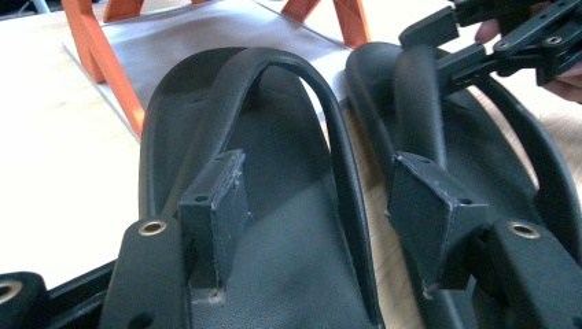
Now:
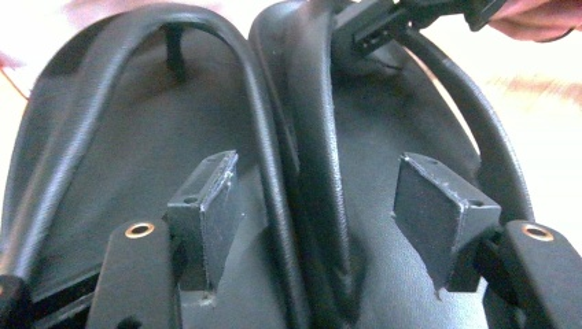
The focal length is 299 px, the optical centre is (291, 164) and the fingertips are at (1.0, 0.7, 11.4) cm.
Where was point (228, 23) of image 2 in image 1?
[312, 66]
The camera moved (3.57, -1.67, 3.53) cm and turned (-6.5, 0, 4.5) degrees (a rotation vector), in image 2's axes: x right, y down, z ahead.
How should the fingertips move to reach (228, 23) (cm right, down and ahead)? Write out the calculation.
Match in image 1: (312, 66)
Lens distortion: small
Without the rotation = (312, 66) rotated by (6.5, 0, -4.5) degrees = (303, 25)
Shift in x = 303 − 228 = 75 px
Pixels from centre = 303 − 291 = 12 px
Depth = (focal length × move right − pixels from centre × move ahead) / shift = (299 × 3.57 − 12 × 3.53) / 75 = (1067.43 − 42.36) / 75 = 1025.07 / 75 = 13.7 cm
Right of the camera = (x − centre x) × depth / focal length = (228 − 291) × 13.7 / 299 = -2.9 cm
Down from the camera = (y − centre y) × depth / focal length = (23 − 164) × 13.7 / 299 = -6.5 cm
Offset = (right, down, depth) − fingertips = (-2.9, -6.5, 13.7) − (1.0, 0.7, 11.4) = (-3.9, -7.2, 2.3) cm
Between the fingers? no
